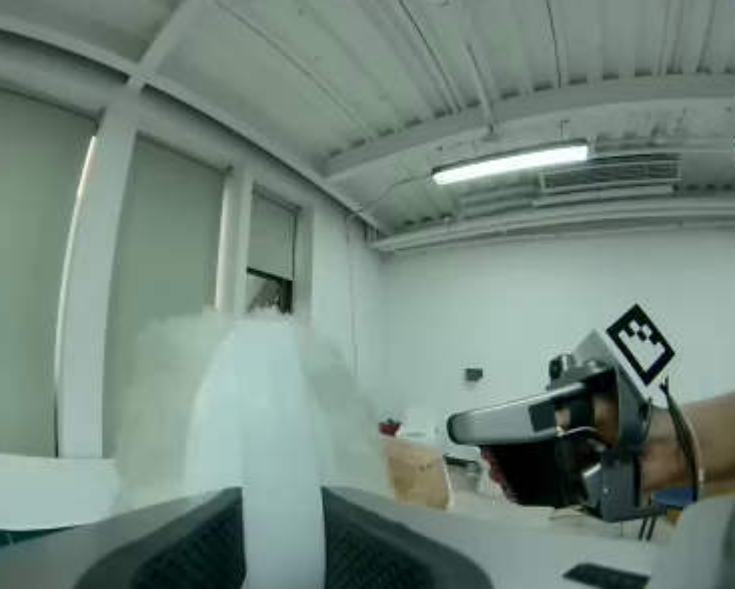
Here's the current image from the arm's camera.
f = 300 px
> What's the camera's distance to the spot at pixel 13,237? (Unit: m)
0.783 meters.
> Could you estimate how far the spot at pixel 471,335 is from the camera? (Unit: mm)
3402 millimeters.
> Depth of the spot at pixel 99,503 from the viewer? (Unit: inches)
30.6 inches.
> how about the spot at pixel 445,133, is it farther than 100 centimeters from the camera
Yes.
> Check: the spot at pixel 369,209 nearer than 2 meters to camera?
No.
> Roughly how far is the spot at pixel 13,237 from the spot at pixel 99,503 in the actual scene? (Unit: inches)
52.9 inches.
